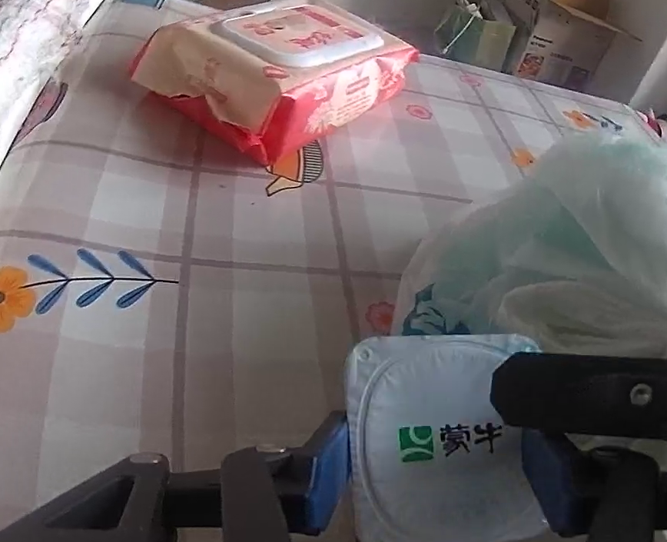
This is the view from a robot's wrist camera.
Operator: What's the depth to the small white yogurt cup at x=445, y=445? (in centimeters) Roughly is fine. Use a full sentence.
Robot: In this image, the depth of the small white yogurt cup at x=445, y=445 is roughly 14 centimeters.
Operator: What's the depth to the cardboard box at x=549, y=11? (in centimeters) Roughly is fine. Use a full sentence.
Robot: In this image, the depth of the cardboard box at x=549, y=11 is roughly 146 centimeters.
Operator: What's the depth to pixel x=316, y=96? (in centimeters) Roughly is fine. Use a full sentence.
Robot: In this image, the depth of pixel x=316, y=96 is roughly 32 centimeters.
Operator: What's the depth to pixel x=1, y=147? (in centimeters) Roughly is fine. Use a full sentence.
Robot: In this image, the depth of pixel x=1, y=147 is roughly 26 centimeters.
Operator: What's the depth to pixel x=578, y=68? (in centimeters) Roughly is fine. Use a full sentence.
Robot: In this image, the depth of pixel x=578, y=68 is roughly 162 centimeters.
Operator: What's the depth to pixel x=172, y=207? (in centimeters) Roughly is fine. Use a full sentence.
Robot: In this image, the depth of pixel x=172, y=207 is roughly 29 centimeters.
